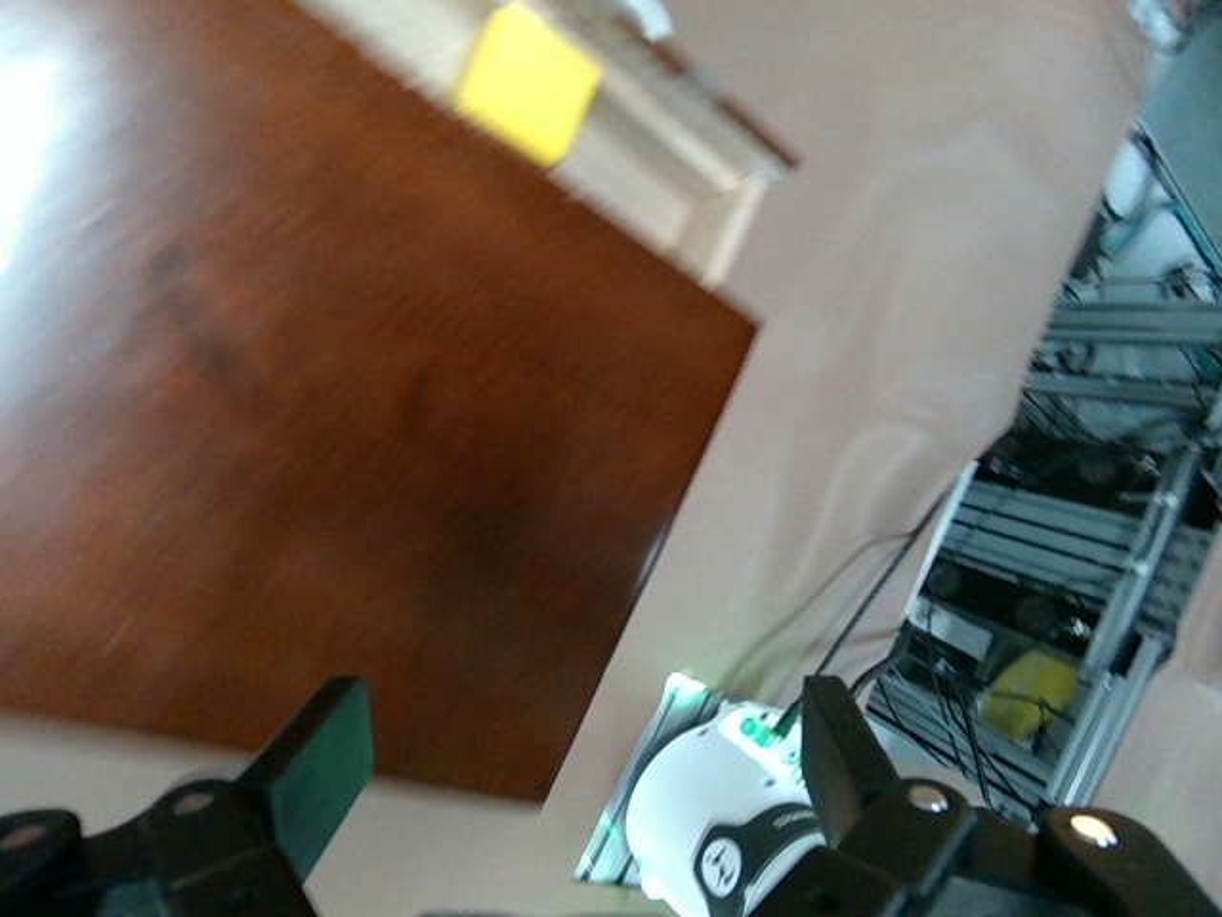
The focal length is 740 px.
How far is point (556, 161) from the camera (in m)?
0.338
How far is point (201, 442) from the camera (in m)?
0.251
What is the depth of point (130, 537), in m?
0.246
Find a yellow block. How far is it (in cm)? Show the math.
Location: (529, 83)
Edges: (473, 49), (583, 118)
Apparent span = √((583 − 473)² + (118 − 49)²) = 130 px
True span ≈ 5.6 cm
Depth = focal length × true span / apparent span = 740 × 5.6 / 130 = 31.9 cm
